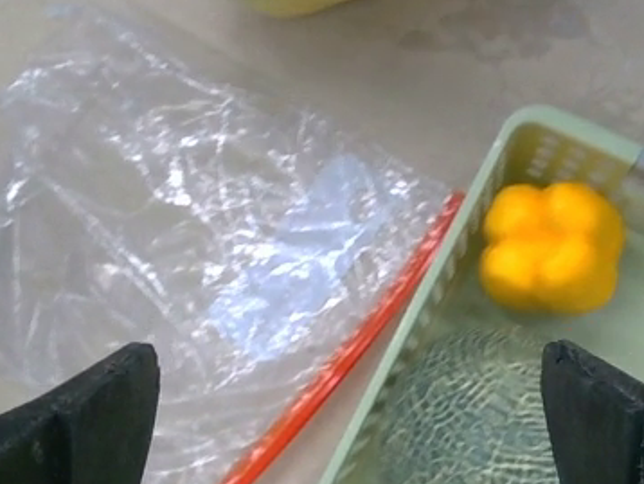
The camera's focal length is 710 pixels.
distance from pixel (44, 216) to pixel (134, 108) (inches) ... 3.6
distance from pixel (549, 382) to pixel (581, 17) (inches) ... 14.2
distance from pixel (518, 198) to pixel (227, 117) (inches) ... 8.0
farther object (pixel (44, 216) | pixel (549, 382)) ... pixel (44, 216)
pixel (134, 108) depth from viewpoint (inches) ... 18.6
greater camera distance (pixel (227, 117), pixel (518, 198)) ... pixel (227, 117)
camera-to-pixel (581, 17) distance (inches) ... 17.2
